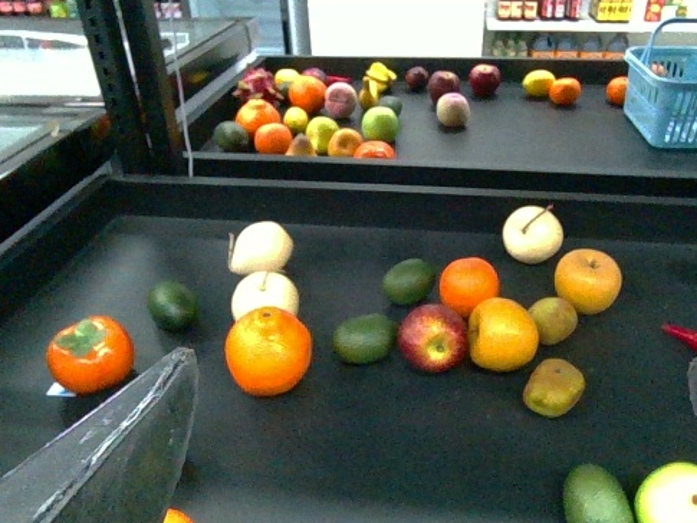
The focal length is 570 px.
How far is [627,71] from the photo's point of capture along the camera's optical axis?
1.643 m

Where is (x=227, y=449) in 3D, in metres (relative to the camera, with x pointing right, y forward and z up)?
(-0.126, 0.618, -0.197)

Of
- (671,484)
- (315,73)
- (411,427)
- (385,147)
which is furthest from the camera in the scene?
(315,73)

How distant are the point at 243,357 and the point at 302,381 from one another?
0.086m

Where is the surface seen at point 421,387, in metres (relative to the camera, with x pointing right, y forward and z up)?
(0.086, 0.667, -0.146)

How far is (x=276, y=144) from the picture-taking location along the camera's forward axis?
4.168 feet

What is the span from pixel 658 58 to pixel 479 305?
1162mm

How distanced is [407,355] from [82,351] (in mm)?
363

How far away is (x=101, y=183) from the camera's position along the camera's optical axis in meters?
1.021

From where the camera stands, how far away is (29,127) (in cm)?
109.1

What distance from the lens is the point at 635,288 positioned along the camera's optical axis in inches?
31.47

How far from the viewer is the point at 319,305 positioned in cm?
81.0

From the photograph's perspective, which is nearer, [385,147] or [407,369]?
[407,369]

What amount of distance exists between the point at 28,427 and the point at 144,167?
537 millimetres

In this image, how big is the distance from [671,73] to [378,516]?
144.2 centimetres

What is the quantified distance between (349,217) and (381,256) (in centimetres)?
11.5

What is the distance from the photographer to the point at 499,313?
2.189 feet

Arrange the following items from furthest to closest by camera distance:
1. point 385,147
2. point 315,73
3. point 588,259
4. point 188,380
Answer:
point 315,73
point 385,147
point 588,259
point 188,380

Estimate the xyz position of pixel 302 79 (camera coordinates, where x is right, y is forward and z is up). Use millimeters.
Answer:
(-122, 1535, 489)

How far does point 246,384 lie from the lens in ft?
2.126

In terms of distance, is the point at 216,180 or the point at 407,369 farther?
the point at 216,180

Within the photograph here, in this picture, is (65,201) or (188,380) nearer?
(188,380)

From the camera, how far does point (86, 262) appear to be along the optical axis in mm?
944
